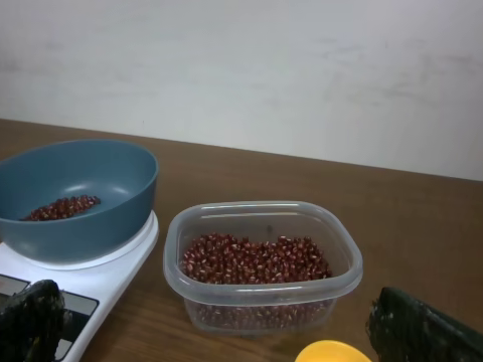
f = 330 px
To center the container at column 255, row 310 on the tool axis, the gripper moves 2.5 centimeters to the right and 12.3 centimeters down.
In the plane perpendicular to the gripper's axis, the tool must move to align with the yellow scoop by 7.8 centimeters to the right and 13.5 centimeters down.
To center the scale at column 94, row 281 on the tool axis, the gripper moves 11.8 centimeters to the left and 13.7 centimeters down.
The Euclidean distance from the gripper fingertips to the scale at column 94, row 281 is 24.3 centimeters.
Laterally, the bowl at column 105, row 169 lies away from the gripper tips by 14.4 centimeters to the left.
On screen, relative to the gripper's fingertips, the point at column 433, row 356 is lower.
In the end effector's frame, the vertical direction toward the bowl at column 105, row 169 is down.
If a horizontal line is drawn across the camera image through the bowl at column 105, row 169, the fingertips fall below it.
